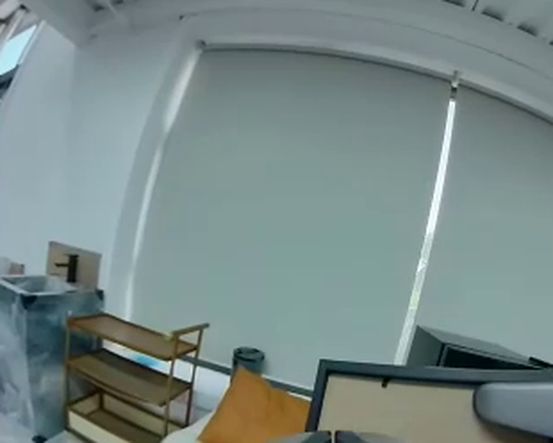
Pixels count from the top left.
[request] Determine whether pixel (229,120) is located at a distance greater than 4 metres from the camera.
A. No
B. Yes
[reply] A.
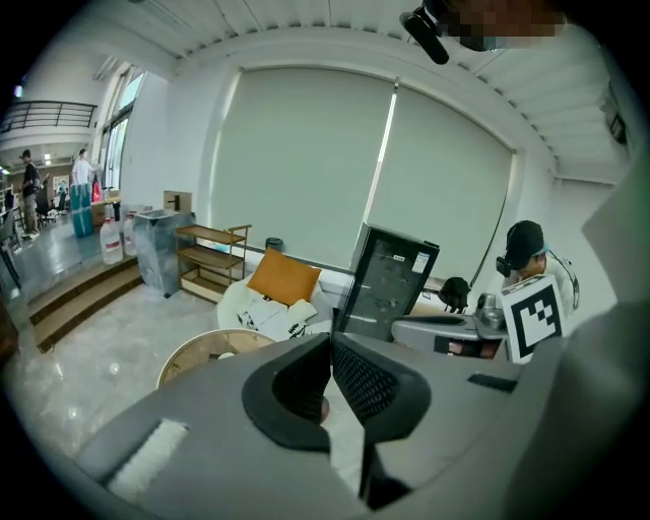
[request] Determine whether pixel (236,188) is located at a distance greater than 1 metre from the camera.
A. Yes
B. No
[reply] A.
